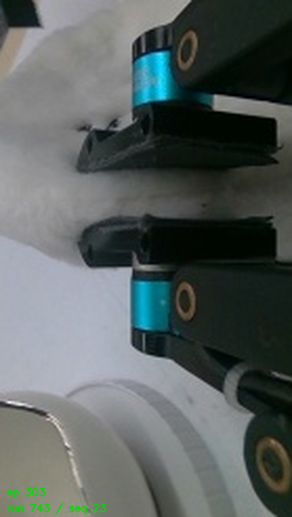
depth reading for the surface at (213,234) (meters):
0.08
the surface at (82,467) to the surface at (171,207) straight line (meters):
0.13
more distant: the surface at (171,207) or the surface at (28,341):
surface at (28,341)
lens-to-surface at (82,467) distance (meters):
0.18
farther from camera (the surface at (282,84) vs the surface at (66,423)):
surface at (66,423)
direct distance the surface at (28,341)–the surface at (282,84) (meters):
0.33
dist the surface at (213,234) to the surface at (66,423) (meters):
0.14
